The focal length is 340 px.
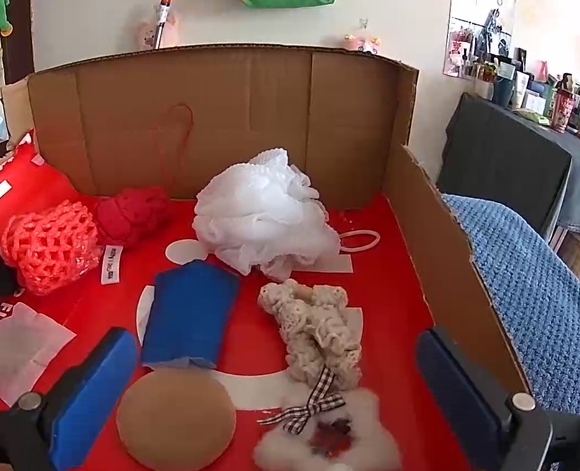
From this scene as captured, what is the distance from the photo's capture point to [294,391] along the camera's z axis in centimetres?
15.4

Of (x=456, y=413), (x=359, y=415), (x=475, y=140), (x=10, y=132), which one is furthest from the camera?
(x=475, y=140)

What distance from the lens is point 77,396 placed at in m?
0.065

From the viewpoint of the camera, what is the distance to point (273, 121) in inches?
10.32

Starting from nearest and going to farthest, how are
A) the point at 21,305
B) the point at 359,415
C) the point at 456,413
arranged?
the point at 456,413
the point at 359,415
the point at 21,305

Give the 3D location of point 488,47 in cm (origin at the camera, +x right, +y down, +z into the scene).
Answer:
(79.1, -73.7, 101.7)

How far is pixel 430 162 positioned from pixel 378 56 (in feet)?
3.977

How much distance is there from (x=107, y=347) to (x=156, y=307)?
9.6cm

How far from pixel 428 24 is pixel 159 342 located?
1.320 m

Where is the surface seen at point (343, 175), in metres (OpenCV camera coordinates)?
(0.046, -0.051, 0.284)

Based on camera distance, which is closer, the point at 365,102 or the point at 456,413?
the point at 456,413

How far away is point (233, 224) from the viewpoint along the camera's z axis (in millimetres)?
195

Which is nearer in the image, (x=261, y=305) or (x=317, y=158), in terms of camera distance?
(x=261, y=305)

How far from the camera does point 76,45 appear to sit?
3.392 ft

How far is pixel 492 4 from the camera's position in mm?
914

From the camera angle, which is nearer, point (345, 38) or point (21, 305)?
point (21, 305)

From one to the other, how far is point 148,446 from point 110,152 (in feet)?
0.852

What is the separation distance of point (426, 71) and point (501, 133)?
1.339 ft

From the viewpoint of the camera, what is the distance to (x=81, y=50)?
1.050 m

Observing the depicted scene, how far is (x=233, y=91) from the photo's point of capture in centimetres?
24.9

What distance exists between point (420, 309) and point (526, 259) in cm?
17.1

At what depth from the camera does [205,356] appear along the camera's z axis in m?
0.151

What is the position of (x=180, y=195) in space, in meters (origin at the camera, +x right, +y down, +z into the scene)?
(-0.102, -0.037, 0.303)
